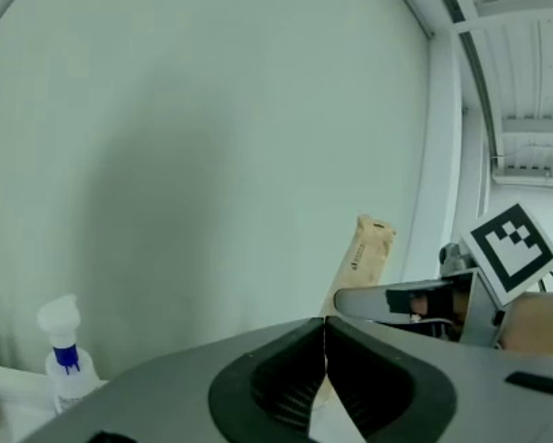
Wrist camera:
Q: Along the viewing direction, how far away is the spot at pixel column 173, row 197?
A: Looks like 0.345 metres.
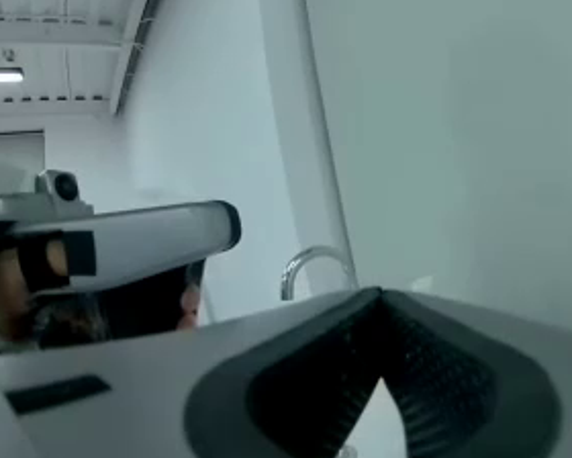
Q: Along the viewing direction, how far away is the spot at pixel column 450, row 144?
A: Looks like 0.553 metres.
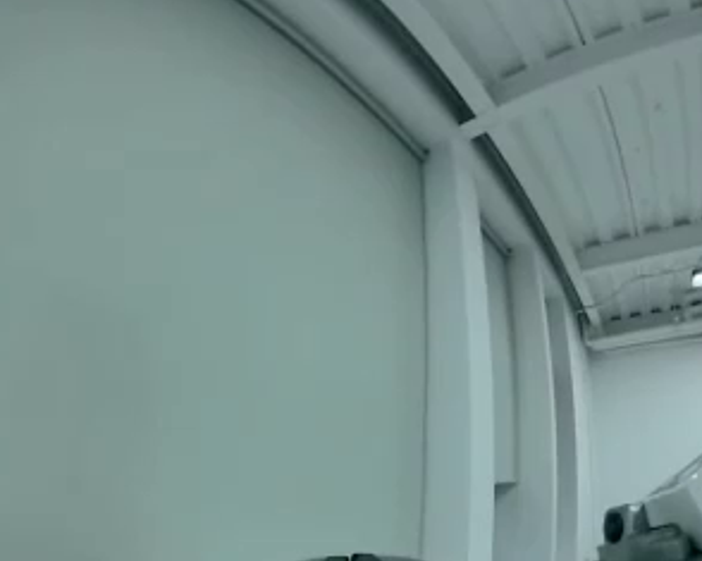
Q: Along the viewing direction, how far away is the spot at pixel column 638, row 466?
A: Looks like 2.485 metres.
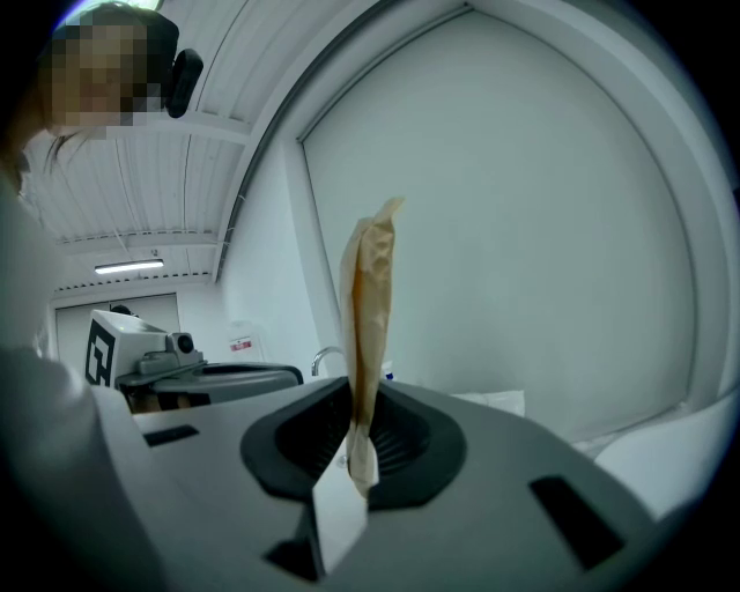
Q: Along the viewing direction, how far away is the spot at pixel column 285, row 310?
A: Looks like 1.015 metres.
